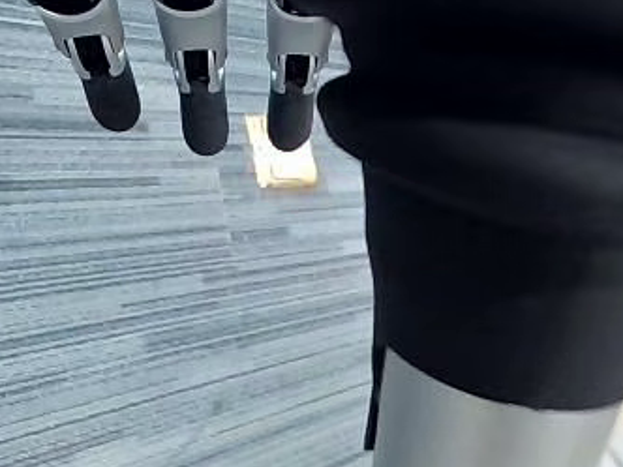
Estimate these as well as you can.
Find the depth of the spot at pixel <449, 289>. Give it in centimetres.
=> about 6.8 centimetres
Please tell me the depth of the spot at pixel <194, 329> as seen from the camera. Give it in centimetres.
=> about 71.4 centimetres
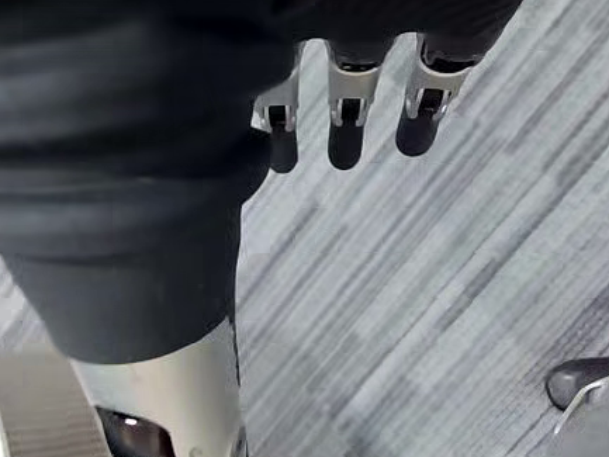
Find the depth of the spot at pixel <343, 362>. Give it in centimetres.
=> about 64.4 centimetres
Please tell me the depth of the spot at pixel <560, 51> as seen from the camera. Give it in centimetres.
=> about 62.7 centimetres
